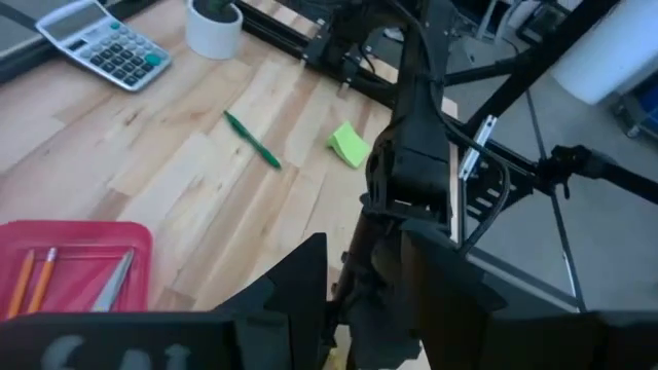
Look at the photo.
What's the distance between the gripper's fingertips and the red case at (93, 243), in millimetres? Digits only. 386
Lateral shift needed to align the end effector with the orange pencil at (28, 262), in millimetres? 325 left
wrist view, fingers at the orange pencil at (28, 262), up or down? down
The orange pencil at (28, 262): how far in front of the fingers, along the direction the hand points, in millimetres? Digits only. 196
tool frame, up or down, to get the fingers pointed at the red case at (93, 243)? down
